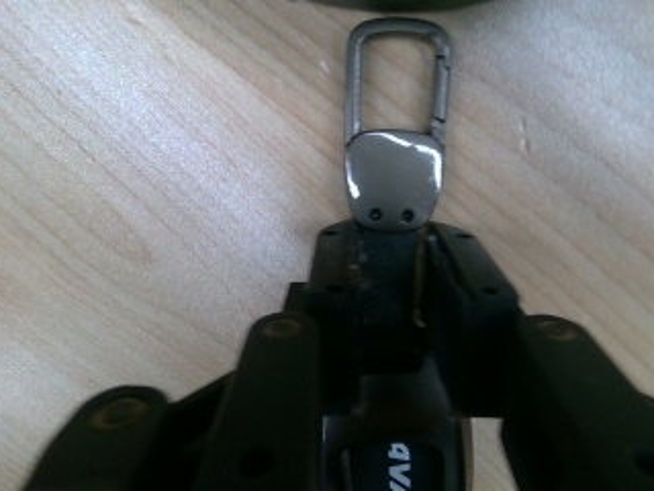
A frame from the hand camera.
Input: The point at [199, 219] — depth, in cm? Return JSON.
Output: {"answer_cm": 10.7}
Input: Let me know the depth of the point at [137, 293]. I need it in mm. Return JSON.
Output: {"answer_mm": 114}
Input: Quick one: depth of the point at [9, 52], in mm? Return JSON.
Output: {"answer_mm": 99}
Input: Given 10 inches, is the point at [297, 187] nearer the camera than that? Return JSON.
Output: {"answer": true}
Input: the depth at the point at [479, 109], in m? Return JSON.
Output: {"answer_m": 0.095}
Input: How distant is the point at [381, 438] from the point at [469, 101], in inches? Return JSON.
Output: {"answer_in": 2.8}
